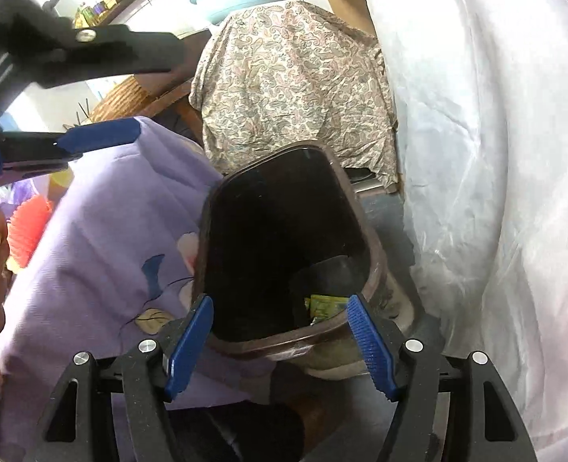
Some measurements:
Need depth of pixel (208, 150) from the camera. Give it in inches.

approximately 29.2 inches

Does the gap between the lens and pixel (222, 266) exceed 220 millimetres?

yes

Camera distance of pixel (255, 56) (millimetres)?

approximately 529 millimetres

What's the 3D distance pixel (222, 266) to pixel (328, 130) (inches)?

approximately 20.7 inches

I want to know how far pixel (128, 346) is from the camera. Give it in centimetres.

approximately 15.3 centimetres

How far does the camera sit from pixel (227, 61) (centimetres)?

approximately 52.7 centimetres

